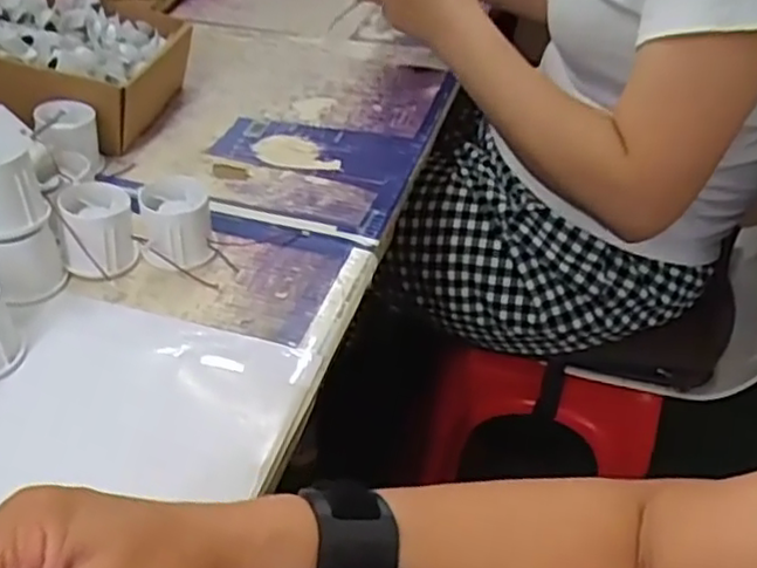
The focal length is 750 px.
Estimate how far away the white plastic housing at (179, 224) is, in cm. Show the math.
Opposite edges: (185, 176), (185, 271)
Physical size: about 7.2 cm
Size in pixels = 271 - 176 = 95 px
Depth = focal length * physical size / size in pixels = 750 * 7.2 / 95 = 56.8 cm
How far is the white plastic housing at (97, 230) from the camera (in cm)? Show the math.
Opposite edges: (95, 180), (95, 279)
Physical size: about 7.3 cm
Size in pixels = 279 - 180 = 99 px
Depth = focal length * physical size / size in pixels = 750 * 7.3 / 99 = 55.3 cm
